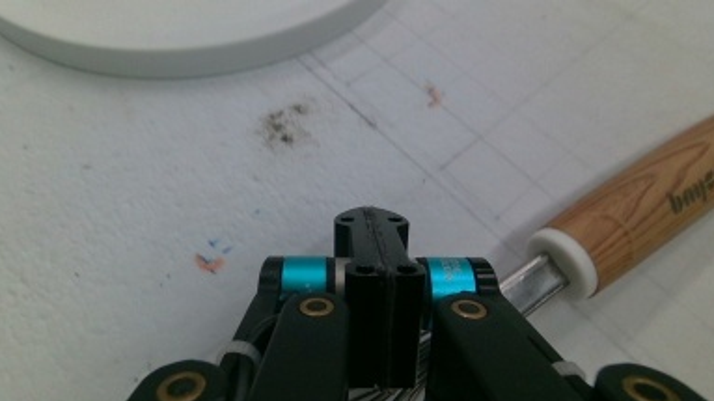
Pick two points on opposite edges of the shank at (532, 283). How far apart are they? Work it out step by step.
Physical size ≈ 1.1 cm
Opposite edges: (520, 269), (545, 299)
Size in pixels = sqrt((545 - 520)^2 + (299 - 269)^2) = 39 px
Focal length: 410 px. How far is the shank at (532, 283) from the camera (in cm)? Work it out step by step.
Distance from the camera = focal length * physical size / size in pixels = 410 * 1.1 / 39 = 11.6 cm
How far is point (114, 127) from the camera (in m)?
0.138
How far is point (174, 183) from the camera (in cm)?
12.9
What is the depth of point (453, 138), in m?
0.140
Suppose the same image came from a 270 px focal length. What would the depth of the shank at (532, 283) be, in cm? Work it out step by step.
Distance from the camera = focal length * physical size / size in pixels = 270 * 1.1 / 39 = 7.6 cm
